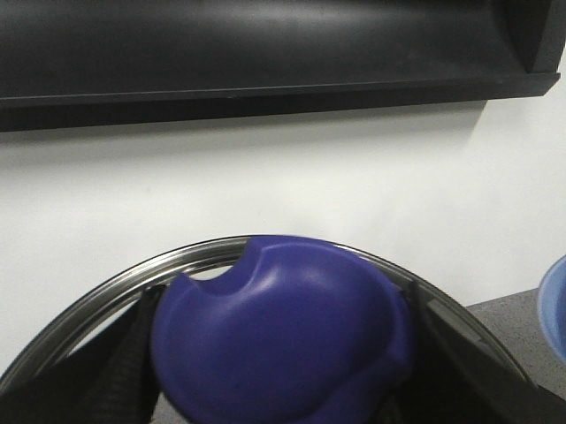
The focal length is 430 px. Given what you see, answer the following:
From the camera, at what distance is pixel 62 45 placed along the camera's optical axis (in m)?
0.284

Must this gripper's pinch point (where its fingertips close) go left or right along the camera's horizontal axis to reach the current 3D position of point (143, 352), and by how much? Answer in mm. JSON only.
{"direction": "left", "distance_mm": 27}

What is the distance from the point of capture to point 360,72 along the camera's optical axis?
1.178 feet

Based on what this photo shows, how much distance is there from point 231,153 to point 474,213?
0.321 metres

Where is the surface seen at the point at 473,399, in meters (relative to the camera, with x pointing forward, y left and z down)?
(0.070, -0.030, 0.033)

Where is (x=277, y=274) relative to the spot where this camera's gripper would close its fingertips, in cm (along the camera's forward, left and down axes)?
(0.7, 0.1, -1.0)

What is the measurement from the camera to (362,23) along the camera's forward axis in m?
0.366

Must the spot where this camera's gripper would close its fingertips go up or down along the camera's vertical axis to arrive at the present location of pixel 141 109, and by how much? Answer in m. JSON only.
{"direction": "up", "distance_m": 0.091}

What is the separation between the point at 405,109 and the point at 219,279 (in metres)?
0.376

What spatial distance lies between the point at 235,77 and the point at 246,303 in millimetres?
237

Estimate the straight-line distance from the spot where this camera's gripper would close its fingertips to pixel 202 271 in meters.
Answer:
0.091

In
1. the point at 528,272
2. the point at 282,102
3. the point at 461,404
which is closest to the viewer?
the point at 461,404

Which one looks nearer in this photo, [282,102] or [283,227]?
[282,102]

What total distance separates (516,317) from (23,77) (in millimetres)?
614

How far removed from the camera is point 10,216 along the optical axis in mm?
355

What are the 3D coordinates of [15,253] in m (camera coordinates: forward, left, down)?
(0.367, 0.223, 0.050)

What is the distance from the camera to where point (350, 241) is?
493 millimetres

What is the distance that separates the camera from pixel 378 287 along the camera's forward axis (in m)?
0.120

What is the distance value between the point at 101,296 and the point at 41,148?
0.705 feet

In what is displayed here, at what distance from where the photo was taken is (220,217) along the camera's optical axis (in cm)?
42.4

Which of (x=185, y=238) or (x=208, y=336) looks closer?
(x=208, y=336)

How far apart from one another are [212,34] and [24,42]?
0.397 feet

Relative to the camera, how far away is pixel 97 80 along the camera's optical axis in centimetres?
28.8

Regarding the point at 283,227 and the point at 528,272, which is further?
the point at 528,272

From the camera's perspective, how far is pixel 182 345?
0.104 metres

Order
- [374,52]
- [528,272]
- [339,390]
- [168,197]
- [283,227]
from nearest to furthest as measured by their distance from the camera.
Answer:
[339,390]
[374,52]
[168,197]
[283,227]
[528,272]

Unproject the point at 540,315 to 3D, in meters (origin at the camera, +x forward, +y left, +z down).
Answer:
(0.260, -0.152, 0.072)
